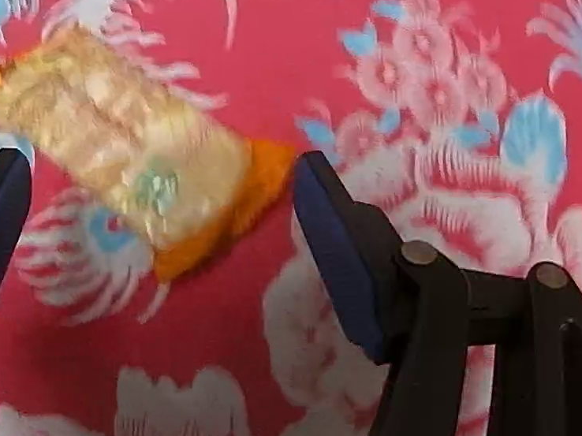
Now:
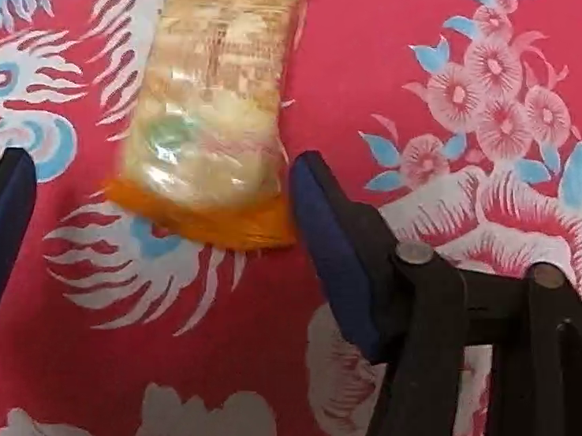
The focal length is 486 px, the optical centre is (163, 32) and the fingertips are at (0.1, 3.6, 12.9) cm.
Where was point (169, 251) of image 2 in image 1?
[125, 244]
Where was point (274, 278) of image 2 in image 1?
[225, 261]
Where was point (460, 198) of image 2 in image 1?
[399, 168]
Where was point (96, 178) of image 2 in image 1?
[56, 186]
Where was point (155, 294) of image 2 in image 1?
[117, 285]
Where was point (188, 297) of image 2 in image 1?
[146, 285]
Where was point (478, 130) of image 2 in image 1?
[411, 103]
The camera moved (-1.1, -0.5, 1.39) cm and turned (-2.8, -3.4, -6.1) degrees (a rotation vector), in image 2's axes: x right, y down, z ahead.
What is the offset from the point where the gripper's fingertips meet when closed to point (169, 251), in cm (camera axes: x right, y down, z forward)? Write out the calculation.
In image 1: (125, 244)
Lens distortion: significant, but it mostly cancels in the depth
Corrected for the turn = (125, 244) rotated by (2.8, 3.4, 6.1) degrees = (134, 212)
Parallax in y = 212 - 251 = -39 px
Pixels from centre = 212 - 32 = 180 px
Depth = (focal length · move down - pixels from centre · move ahead) / parallax = (486 · (-0.5) - 180 · 1.39) / (-39) = (-243 - 250.2) / (-39) = -493.2 / (-39) = 12.6 cm
Right of the camera ≈ 0.2 cm
Down from the camera ≈ 6.1 cm
Offset = (right, down, depth) - fingertips = (0.2, 6.1, 12.6) - (0.1, 3.6, 12.9) = (0.1, 2.5, -0.3) cm
Is that point where the fingertips would close? no
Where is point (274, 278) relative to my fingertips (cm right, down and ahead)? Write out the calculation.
In image 1: (225, 261)
Lens distortion: too large to triangulate
Depth by eye ≈ 11.5 cm
Right of the camera ≈ 2.9 cm
Down from the camera ≈ 6.5 cm
Offset = (right, down, depth) - fingertips = (2.9, 6.5, 11.5) - (0.1, 3.6, 12.9) = (2.8, 2.9, -1.4) cm
Is that point where the fingertips would close? no
